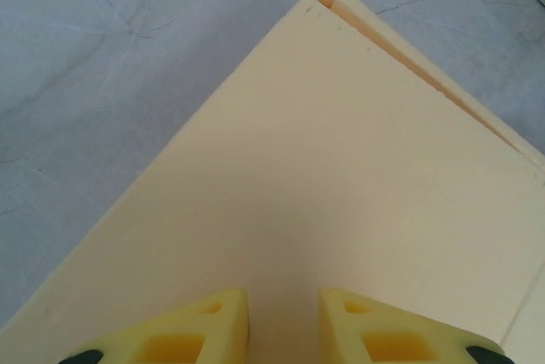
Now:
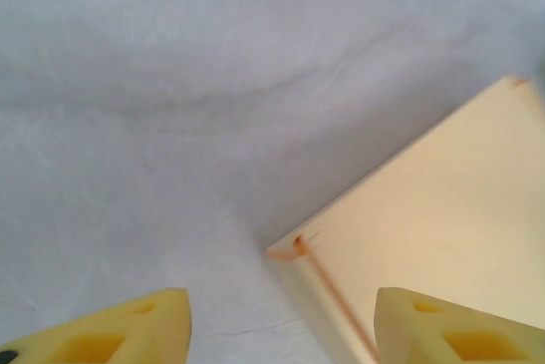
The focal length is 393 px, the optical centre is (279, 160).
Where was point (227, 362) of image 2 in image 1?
out of view
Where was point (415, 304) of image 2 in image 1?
on the gripper
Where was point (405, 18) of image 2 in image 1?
out of view
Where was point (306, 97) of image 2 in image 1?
[98, 81]
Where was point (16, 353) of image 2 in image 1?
on the gripper
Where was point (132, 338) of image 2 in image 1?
on the gripper
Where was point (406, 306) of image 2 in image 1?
on the gripper
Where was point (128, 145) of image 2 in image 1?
out of view
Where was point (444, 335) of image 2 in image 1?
on the gripper
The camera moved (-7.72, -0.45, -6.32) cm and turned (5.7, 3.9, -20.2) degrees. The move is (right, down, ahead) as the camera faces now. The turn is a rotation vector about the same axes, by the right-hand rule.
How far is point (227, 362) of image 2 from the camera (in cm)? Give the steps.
In image 1: out of view, so can't triangulate
Depth ≈ 16.5 cm
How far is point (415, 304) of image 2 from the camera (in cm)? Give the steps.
In image 1: it moves with the camera, so can't triangulate
Depth ≈ 7.9 cm
